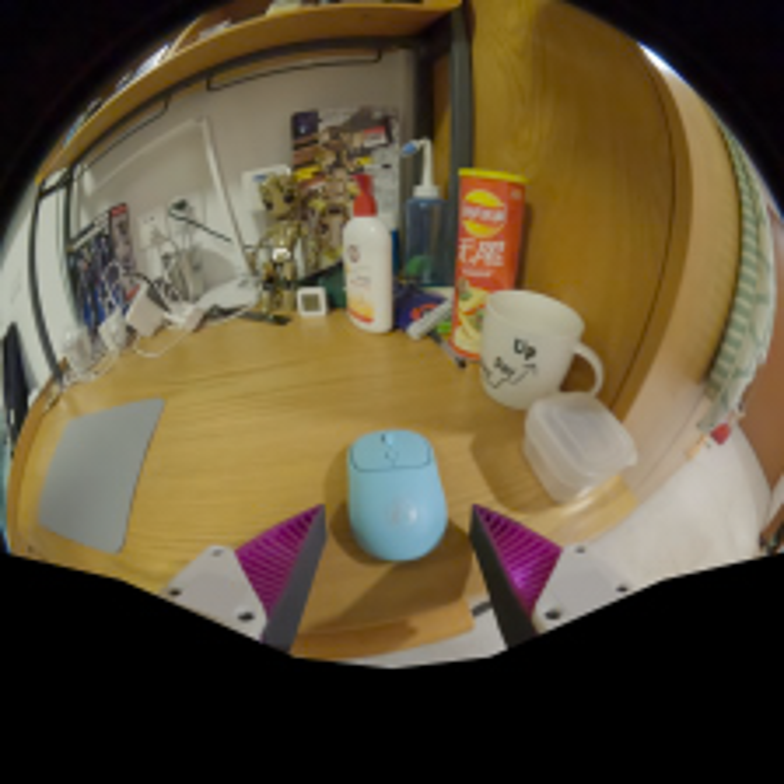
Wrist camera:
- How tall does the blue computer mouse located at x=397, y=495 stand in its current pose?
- It stands 2.9 centimetres high.
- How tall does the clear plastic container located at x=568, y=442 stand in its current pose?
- Its top is 4.7 centimetres up.
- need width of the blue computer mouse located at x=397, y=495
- 5.9 centimetres or so.
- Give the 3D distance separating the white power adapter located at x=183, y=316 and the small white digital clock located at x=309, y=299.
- Around 22.7 centimetres.
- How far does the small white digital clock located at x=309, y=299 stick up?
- I'd say 4.0 centimetres.
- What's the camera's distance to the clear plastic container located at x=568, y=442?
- Its depth is about 19.0 centimetres.
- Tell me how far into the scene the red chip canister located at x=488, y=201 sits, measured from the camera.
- 22.9 centimetres or so.
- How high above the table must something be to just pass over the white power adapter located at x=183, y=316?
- Its top is 4.2 centimetres up.
